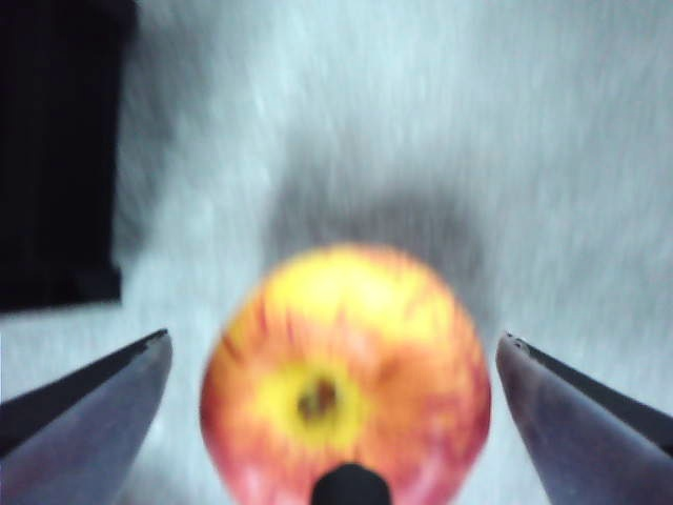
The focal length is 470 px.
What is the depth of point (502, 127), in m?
0.16
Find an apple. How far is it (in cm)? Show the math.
Position in the image: (349, 360)
Edge pixels: (205, 374), (487, 374)
Size in pixels = 487 − 205 = 282 px
Physical size ≈ 6.6 cm
Distance from the camera = focal length × physical size ÷ size in pixels = 470 × 6.6 ÷ 282 = 11.0 cm
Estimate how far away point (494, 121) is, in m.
0.16
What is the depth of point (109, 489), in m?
0.09
